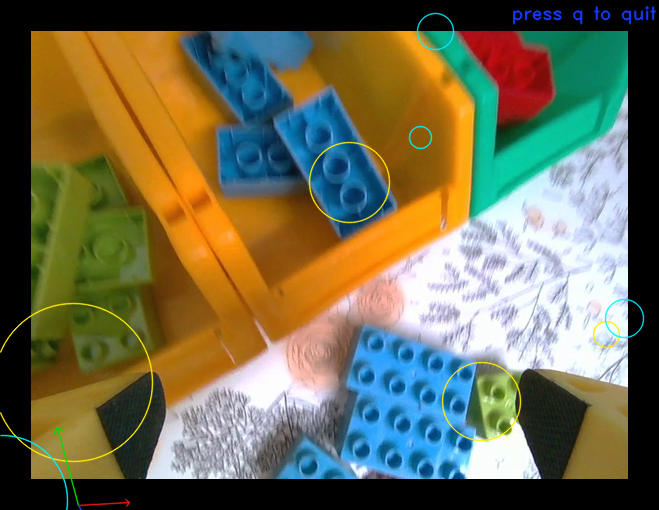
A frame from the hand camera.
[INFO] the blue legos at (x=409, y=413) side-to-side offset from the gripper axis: Right by 35 mm
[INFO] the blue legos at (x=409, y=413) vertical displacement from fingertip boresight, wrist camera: Down by 74 mm
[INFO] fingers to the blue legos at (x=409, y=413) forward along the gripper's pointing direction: 56 mm
